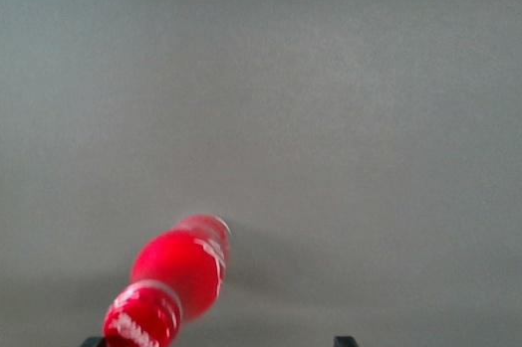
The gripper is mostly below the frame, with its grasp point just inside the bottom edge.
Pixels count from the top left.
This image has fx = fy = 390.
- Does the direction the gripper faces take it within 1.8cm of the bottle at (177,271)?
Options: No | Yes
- No
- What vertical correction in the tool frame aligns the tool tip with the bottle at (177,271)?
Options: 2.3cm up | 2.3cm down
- 2.3cm up
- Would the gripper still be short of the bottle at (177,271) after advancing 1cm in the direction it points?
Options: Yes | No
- Yes
